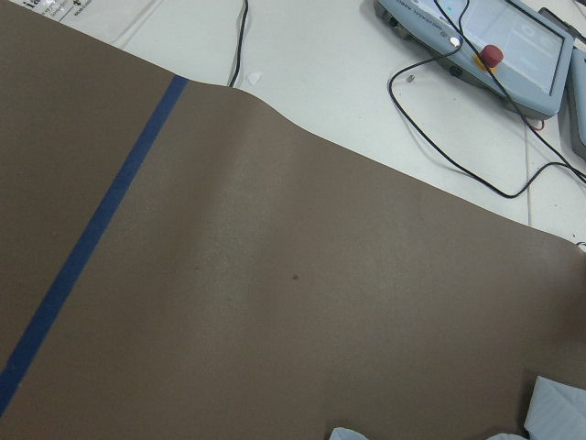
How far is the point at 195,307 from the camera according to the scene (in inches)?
9.43

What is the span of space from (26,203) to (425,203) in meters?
0.27

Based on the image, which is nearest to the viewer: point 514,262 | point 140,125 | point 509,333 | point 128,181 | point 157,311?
point 157,311

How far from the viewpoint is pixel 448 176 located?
0.51 metres

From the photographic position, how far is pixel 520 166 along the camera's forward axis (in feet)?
1.82

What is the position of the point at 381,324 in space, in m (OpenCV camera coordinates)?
(0.056, 0.065, 0.273)

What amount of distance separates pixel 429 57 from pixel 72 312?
0.55m

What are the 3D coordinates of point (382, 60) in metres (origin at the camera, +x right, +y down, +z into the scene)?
(0.116, -0.212, 0.557)

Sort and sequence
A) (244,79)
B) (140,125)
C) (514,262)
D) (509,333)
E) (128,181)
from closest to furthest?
(128,181)
(140,125)
(509,333)
(514,262)
(244,79)

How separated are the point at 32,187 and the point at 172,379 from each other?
0.13 metres

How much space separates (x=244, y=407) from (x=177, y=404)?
3.5 cm

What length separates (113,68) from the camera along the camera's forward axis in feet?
0.96

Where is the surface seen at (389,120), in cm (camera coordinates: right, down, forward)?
(11.6, -12.3, 51.4)

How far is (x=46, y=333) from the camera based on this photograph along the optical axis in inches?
8.29

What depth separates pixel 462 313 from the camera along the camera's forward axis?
297 millimetres

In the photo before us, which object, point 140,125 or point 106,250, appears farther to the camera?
point 140,125

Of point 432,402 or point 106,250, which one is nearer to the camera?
point 106,250

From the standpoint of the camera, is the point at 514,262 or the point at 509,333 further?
the point at 514,262

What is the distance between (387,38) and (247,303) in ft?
1.54

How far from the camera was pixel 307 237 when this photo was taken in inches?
11.16

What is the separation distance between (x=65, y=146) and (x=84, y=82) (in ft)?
0.17

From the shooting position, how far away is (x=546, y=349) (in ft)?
1.01

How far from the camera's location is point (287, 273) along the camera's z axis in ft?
0.88
